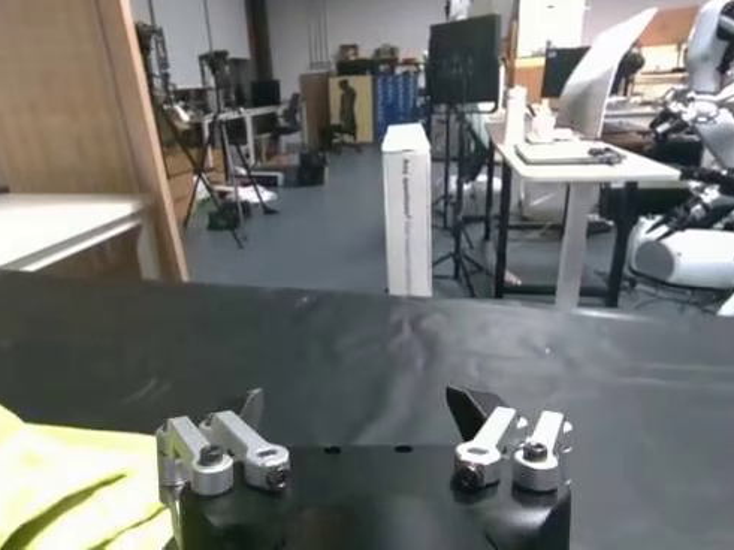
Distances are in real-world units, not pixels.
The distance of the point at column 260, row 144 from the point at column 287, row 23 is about 1.6 m.
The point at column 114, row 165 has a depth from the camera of 1.5 m.
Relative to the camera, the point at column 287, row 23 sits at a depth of 6.4 m.
